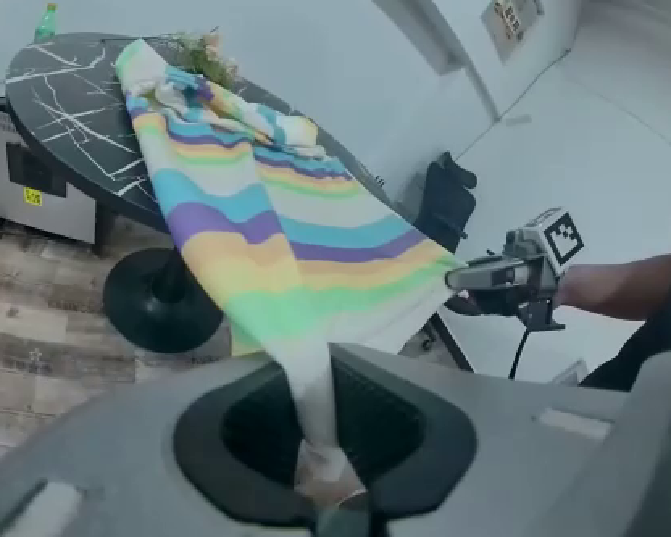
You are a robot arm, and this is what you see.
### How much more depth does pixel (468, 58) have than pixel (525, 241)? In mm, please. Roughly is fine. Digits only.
681

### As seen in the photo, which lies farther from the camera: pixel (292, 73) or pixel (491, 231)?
pixel (491, 231)

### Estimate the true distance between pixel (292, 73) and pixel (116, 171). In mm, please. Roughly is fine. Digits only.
1111

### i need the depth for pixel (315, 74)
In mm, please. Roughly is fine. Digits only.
927

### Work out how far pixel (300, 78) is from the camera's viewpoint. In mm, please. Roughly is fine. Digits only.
915

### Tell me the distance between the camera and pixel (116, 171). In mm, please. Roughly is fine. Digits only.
130

